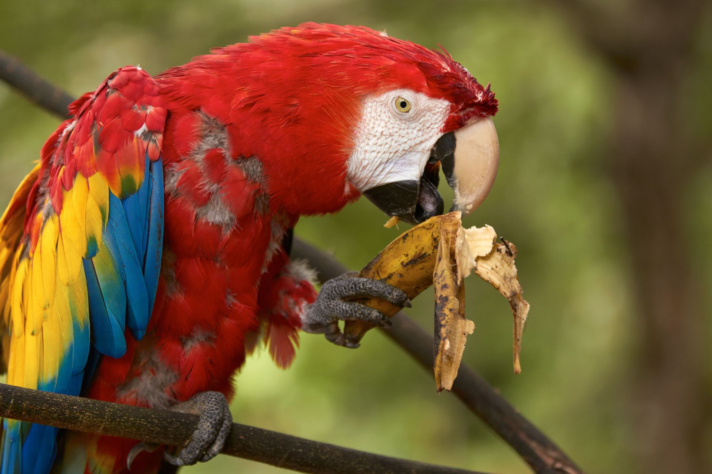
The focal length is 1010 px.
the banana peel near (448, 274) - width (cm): 8
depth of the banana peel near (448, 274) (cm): 48
